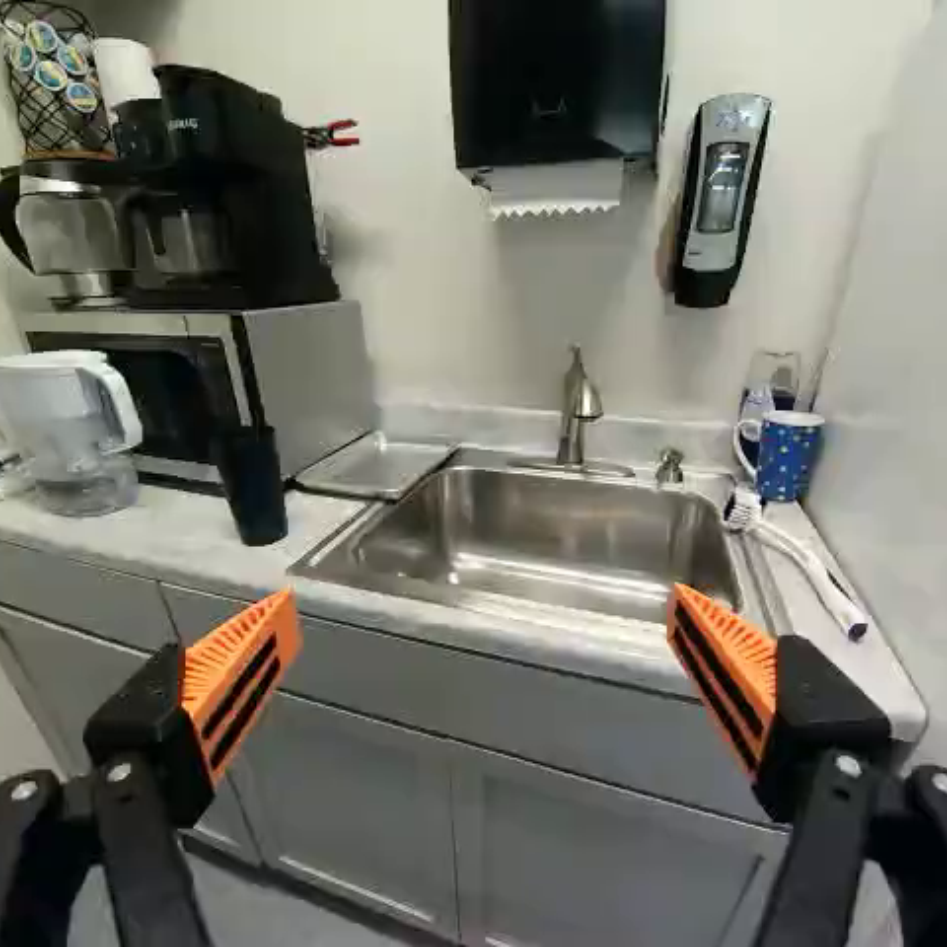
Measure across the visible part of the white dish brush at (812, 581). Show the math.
True size ≈ 25.3 cm
Opposite edges: (731, 499), (863, 632)
Size in the image = sqrt((863 - 731)^2 + (632 - 499)^2) = 187 px
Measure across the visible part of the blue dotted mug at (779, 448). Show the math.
True size ≈ 15.0 cm
Opposite edges: (779, 411), (779, 500)
Size in the image = 500 - 411 = 89 px
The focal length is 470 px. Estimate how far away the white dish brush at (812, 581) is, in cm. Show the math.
Distance = focal length * true size / size in the image = 470 * 25.3 / 187 = 63.6 cm
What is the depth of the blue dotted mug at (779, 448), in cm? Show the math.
Distance = focal length * true size / size in the image = 470 * 15.0 / 89 = 79.2 cm
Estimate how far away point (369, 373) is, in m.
1.159
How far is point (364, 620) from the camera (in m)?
0.594
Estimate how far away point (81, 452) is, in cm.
76.2
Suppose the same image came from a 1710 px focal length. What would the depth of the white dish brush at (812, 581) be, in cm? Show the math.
Distance = focal length * true size / size in the image = 1710 * 25.3 / 187 = 231.4 cm
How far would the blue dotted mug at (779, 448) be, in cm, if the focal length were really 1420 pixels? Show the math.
Distance = focal length * true size / size in the image = 1420 * 15.0 / 89 = 239.3 cm
